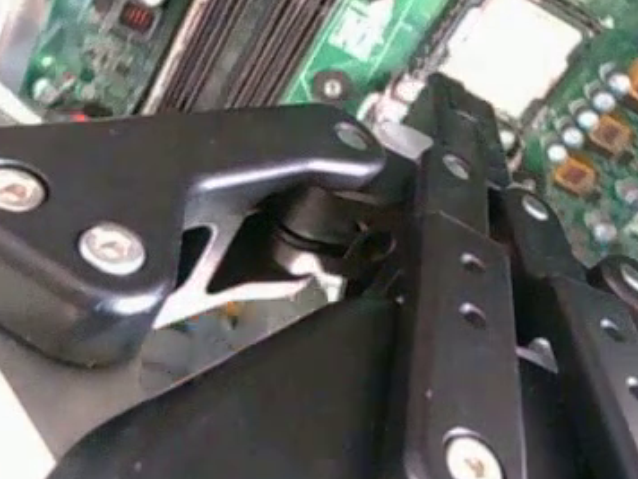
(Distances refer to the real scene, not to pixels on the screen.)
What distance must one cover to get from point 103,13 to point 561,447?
0.173 meters

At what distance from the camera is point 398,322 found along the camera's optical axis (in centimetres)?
8.7

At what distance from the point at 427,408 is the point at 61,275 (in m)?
0.037

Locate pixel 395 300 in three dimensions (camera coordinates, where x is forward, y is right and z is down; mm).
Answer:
(92, 10, 8)

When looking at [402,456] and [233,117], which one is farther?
[233,117]

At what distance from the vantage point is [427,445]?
66mm

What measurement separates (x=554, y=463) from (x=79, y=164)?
6.3 cm

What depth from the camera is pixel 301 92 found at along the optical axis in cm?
21.6

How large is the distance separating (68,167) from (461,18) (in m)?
0.139

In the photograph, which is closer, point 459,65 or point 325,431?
point 325,431

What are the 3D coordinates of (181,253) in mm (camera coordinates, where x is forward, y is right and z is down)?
(103, -19, 2)

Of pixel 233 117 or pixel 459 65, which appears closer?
pixel 233 117

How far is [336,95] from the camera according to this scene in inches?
8.46

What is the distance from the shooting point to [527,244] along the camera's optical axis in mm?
115

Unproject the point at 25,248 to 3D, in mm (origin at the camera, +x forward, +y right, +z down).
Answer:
(72, -28, 1)

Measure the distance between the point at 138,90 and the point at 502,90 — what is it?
10.9 cm

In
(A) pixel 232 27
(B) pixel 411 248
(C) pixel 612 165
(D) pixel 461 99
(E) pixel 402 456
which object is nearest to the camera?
(E) pixel 402 456

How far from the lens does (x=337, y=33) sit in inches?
7.94

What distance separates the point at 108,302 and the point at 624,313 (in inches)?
2.74

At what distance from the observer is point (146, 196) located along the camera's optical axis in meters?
0.085

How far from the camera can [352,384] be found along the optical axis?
0.078 meters

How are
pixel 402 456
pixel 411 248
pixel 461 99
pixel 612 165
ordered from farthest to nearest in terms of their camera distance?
pixel 612 165, pixel 461 99, pixel 411 248, pixel 402 456

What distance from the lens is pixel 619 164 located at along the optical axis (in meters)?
0.226
